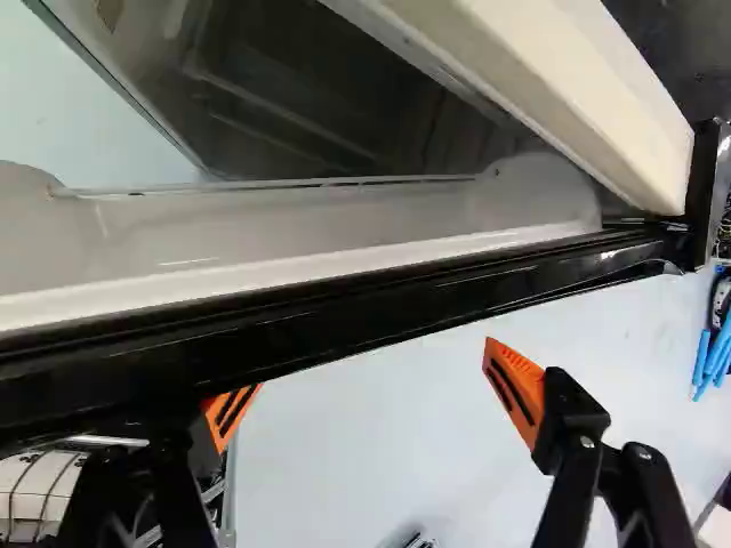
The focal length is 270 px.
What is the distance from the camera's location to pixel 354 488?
3.758 ft

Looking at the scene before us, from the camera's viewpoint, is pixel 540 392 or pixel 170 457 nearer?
pixel 170 457

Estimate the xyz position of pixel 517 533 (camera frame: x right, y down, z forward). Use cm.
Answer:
(94.6, 165.5, 177.6)

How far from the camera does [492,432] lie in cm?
144.3

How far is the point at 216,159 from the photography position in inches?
25.34

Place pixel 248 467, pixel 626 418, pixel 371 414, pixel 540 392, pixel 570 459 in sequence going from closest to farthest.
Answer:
pixel 570 459 < pixel 540 392 < pixel 248 467 < pixel 371 414 < pixel 626 418

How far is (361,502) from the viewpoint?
1177 millimetres

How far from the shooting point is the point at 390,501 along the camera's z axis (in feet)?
4.083

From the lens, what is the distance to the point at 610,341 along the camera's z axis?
5.765 feet

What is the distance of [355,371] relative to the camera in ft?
3.398

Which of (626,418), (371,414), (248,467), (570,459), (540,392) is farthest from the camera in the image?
(626,418)

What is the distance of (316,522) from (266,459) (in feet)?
1.339

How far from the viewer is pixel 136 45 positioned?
24.4cm

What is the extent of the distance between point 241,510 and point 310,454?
29.2 cm

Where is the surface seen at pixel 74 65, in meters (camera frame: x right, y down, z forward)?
(-0.688, -0.503, 0.583)

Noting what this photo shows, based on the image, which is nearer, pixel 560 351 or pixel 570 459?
pixel 570 459

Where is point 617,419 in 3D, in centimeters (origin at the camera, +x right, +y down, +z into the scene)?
(178.3, 99.2, 197.6)

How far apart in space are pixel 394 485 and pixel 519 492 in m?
0.987

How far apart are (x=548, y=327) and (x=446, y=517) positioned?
3.786 feet

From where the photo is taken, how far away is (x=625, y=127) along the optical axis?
13.9cm

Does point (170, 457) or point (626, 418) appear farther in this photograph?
point (626, 418)

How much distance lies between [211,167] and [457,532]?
6.756ft

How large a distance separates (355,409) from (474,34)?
3.718 feet
